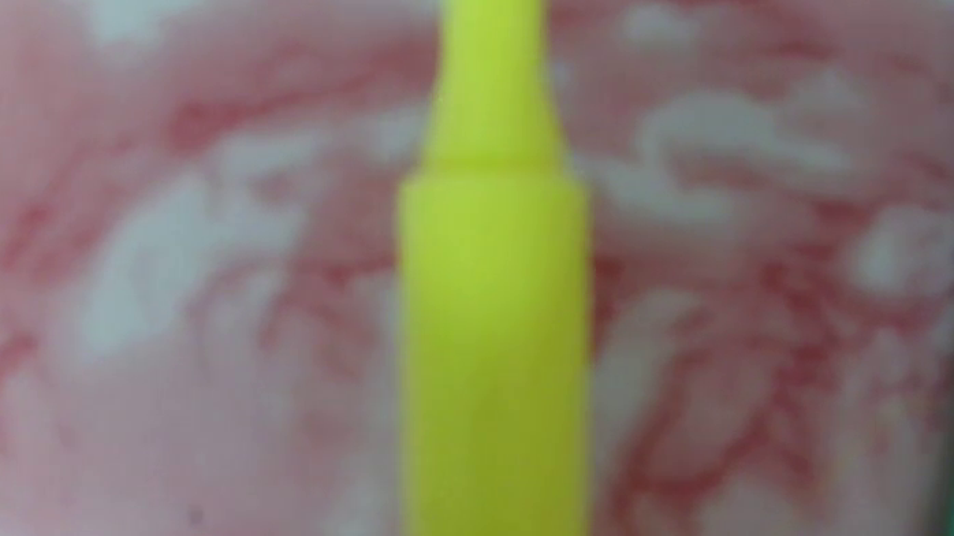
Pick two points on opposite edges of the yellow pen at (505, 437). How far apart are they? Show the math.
Physical span ~ 1.5 cm
Endpoints: (405, 440), (586, 436)
Span in pixels = sqrt((586 - 405)**2 + (440 - 436)**2) = 181 px
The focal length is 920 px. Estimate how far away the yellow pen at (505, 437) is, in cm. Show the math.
Depth = focal length * physical span / span in pixels = 920 * 1.5 / 181 = 7.6 cm
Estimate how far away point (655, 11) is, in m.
0.120
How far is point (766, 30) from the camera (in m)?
0.120
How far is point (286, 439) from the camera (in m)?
0.119
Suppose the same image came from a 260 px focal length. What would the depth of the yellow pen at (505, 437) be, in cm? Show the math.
Depth = focal length * physical span / span in pixels = 260 * 1.5 / 181 = 2.2 cm
